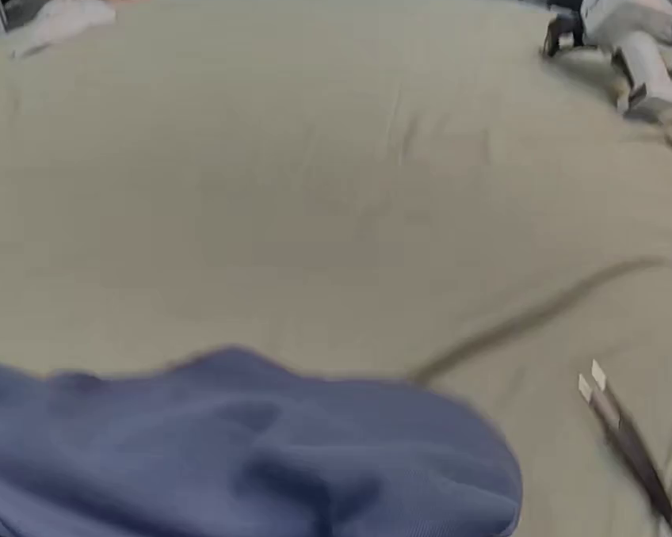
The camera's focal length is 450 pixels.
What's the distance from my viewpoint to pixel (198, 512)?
11.8cm
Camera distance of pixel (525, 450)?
19.8cm
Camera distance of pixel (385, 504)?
10.1cm
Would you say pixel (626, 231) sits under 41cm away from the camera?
yes
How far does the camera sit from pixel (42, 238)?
32.5cm
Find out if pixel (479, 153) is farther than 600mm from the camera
no
